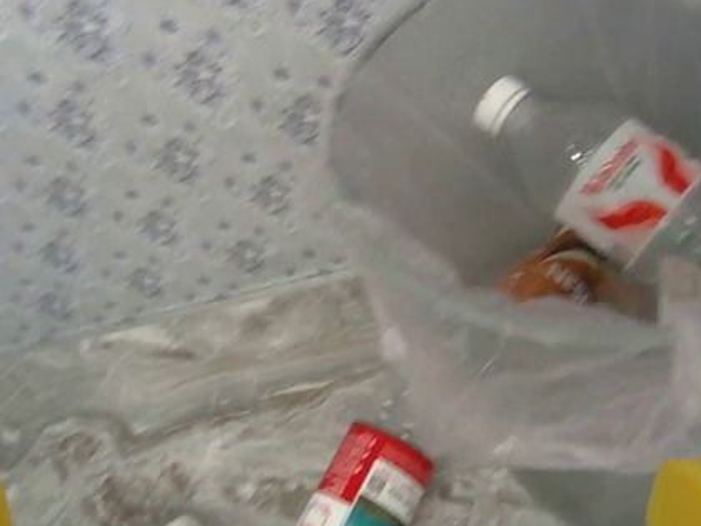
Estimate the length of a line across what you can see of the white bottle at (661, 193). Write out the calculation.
Physical size: about 6.2 cm
Opposite edges: (619, 262), (686, 154)
Size in pixels = sqrt((686 - 619)^2 + (262 - 154)^2) = 127 px
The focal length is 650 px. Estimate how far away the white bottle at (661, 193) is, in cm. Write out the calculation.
Distance = focal length * physical size / size in pixels = 650 * 6.2 / 127 = 31.7 cm
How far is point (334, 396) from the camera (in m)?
0.539
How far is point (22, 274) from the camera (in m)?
0.664
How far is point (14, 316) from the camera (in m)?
0.715
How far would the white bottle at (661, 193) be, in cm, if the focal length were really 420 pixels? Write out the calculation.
Distance = focal length * physical size / size in pixels = 420 * 6.2 / 127 = 20.5 cm
